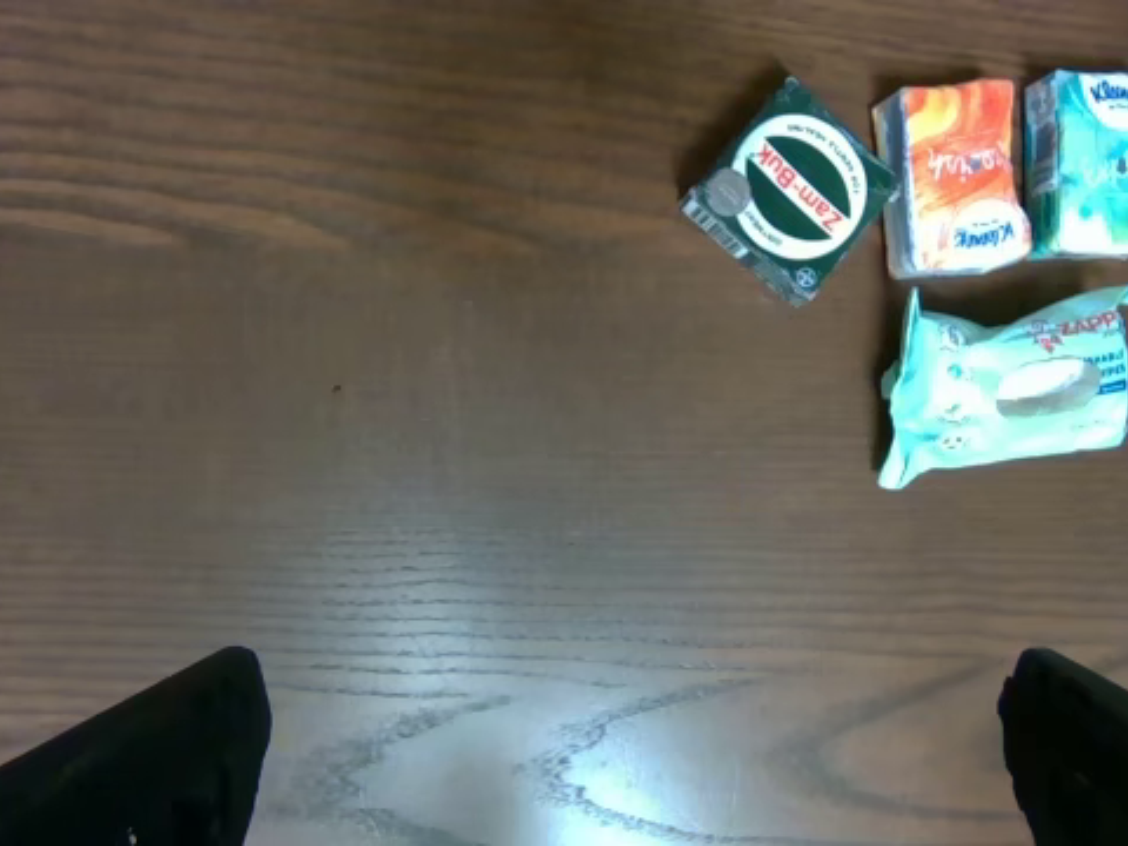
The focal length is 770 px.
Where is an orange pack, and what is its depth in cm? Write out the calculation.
Location: (943, 128)
Endpoints: (942, 88), (962, 271)
Apparent size = √((962 − 942)² + (271 − 88)²) = 184 px
Real size ≈ 7.2 cm
Distance from the camera = focal length × real size ÷ apparent size = 770 × 7.2 ÷ 184 = 30.1 cm
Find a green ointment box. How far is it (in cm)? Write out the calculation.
Location: (793, 196)
Endpoints: (738, 259), (850, 131)
Apparent size = √((850 − 738)² + (259 − 131)²) = 170 px
Real size ≈ 6.5 cm
Distance from the camera = focal length × real size ÷ apparent size = 770 × 6.5 ÷ 170 = 29.4 cm
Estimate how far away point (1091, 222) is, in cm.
31.1
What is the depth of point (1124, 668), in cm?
35.9
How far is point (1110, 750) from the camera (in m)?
0.072
